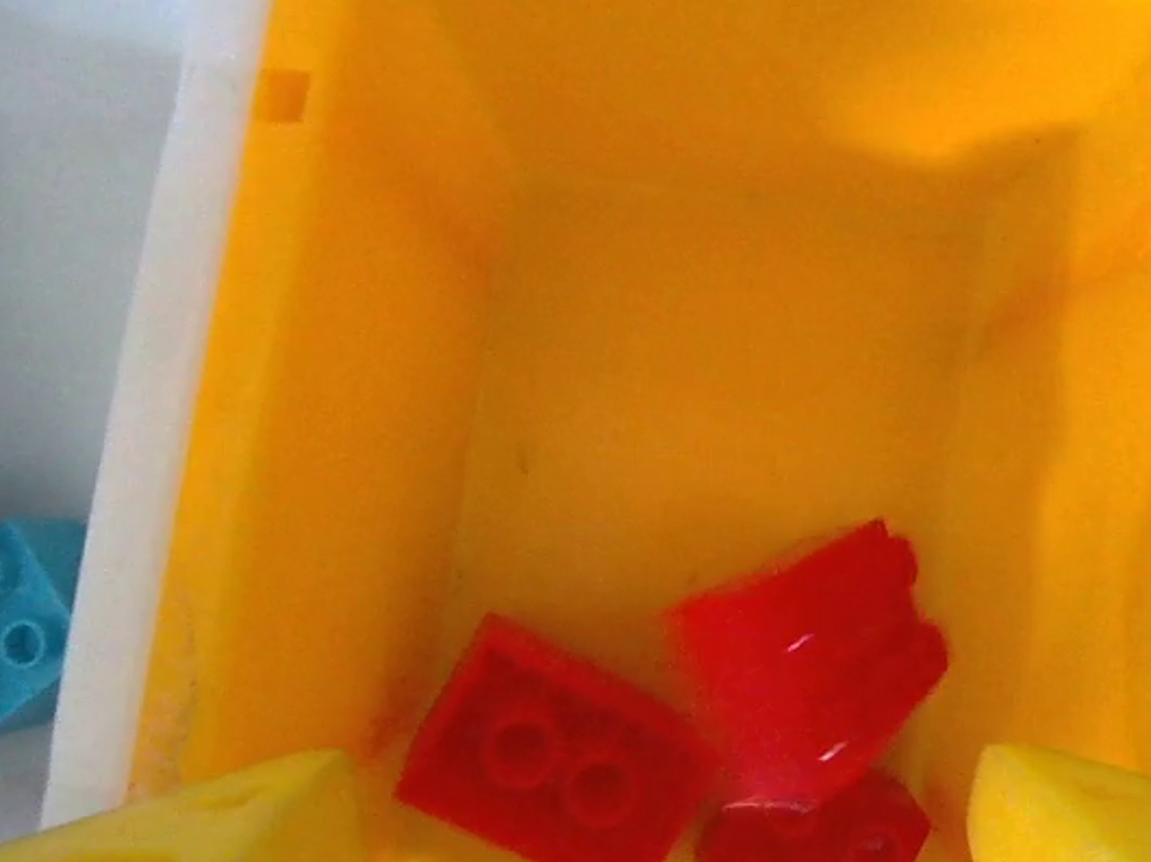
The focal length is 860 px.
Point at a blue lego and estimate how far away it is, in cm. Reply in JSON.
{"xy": [11, 622], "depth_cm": 16.2}
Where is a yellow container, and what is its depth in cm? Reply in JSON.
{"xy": [682, 276], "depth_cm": 17.4}
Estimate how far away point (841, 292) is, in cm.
17.2
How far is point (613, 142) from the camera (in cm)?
15.9
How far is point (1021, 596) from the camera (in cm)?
13.2
